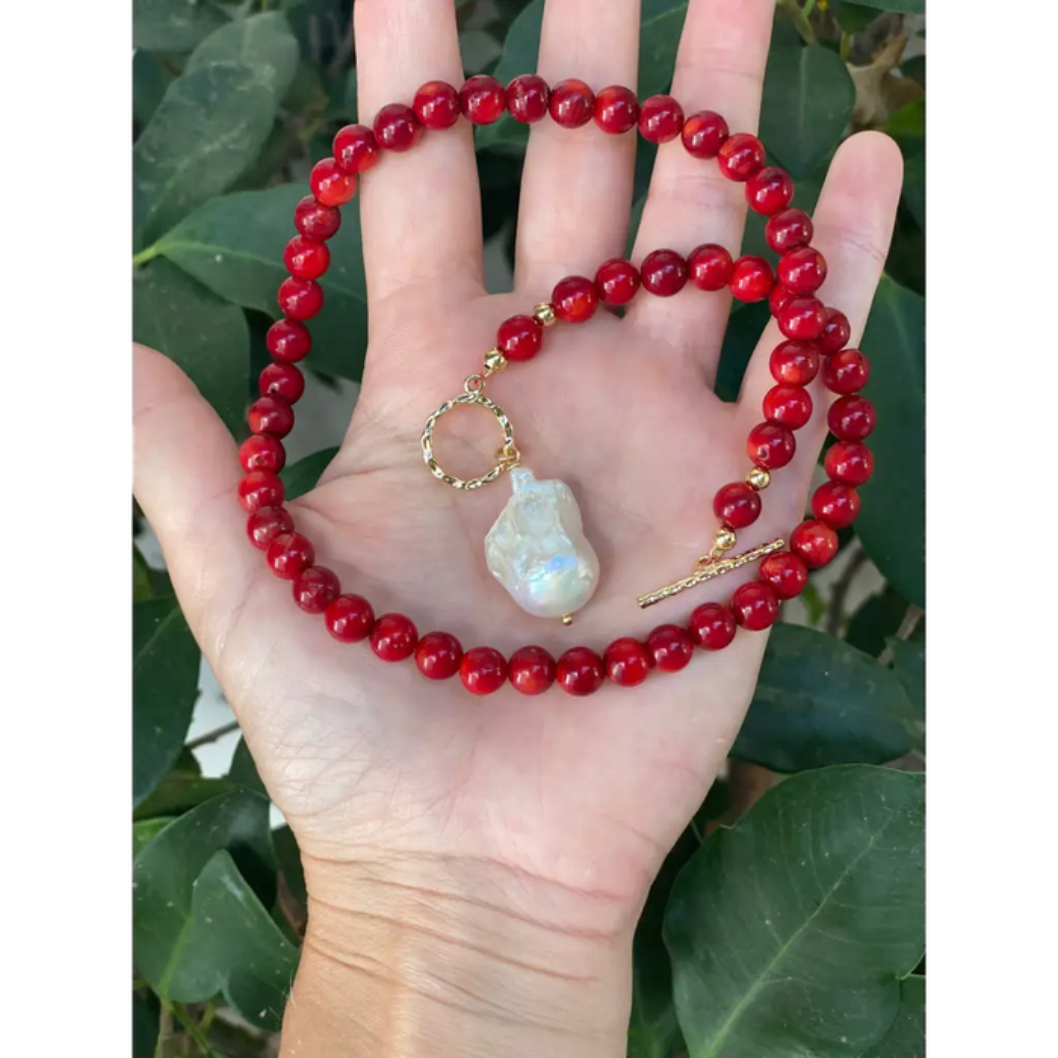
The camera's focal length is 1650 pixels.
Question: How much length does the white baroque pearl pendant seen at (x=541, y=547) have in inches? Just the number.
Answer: 1.1

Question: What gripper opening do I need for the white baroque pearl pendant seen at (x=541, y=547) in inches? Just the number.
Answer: 0.7

